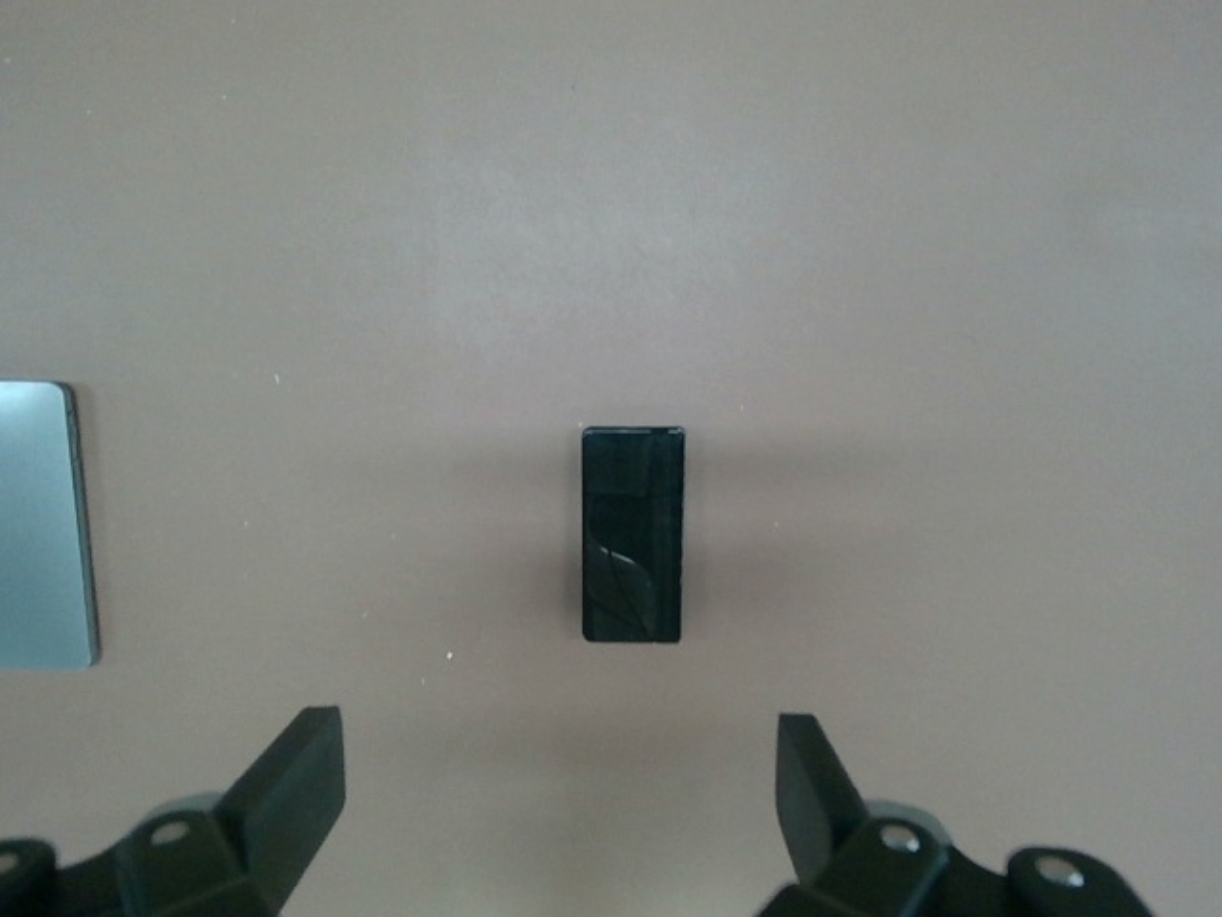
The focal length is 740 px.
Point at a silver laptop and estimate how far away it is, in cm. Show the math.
Position in the image: (48, 621)
Edge pixels: (48, 383), (48, 667)
Apparent size = 667 - 383 = 284 px
Actual size ≈ 21.1 cm
Distance = focal length · actual size / apparent size = 740 · 21.1 / 284 = 55.0 cm
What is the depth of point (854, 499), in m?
0.53
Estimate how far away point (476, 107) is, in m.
0.48
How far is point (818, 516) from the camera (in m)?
0.53
